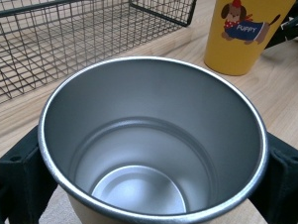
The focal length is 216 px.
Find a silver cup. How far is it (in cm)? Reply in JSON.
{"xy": [151, 149], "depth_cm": 12.3}
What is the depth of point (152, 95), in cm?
10.1
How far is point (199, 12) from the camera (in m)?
0.426
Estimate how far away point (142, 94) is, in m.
0.101
